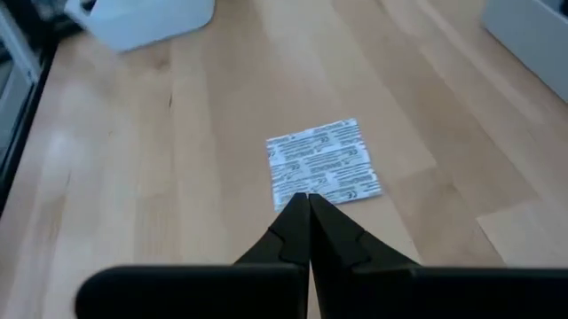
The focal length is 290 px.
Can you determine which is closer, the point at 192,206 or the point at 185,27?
the point at 192,206

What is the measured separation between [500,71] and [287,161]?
0.697 ft

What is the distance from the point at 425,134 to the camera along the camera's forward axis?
251 mm

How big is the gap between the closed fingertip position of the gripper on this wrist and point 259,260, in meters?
0.05

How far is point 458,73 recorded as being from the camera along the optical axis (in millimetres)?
273

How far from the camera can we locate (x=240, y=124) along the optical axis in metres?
0.31

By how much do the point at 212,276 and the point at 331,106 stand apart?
0.899 feet

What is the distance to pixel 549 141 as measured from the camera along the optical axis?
22.0 cm

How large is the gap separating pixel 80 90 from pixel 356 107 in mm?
418

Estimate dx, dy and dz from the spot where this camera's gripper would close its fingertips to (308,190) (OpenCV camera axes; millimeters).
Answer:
(12, 9, 144)

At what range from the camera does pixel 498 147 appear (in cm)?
22.8

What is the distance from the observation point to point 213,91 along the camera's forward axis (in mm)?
353

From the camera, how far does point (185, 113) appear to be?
347 mm

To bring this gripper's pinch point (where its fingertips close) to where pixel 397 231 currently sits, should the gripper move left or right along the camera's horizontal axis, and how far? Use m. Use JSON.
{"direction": "right", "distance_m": 0.076}

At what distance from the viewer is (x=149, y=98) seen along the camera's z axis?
381 millimetres

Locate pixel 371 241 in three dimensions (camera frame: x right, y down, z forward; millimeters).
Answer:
(21, 20, 69)

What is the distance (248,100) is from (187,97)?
0.281ft

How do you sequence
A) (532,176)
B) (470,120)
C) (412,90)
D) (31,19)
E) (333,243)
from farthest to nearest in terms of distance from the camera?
(31,19)
(412,90)
(470,120)
(532,176)
(333,243)

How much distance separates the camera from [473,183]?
0.22m

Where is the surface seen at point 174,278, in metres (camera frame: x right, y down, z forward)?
(-0.013, 0.014, 0.034)

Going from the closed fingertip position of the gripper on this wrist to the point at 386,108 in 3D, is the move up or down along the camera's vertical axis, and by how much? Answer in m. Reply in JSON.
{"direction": "up", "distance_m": 0.066}

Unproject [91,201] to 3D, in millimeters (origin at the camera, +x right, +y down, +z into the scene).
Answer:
(-211, 48, 316)

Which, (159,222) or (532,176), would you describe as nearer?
(532,176)

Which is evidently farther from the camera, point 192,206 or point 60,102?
point 60,102

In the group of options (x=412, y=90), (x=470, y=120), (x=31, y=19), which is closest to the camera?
(x=470, y=120)

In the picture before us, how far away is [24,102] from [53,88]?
0.05 m

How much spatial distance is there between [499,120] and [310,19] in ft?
0.81
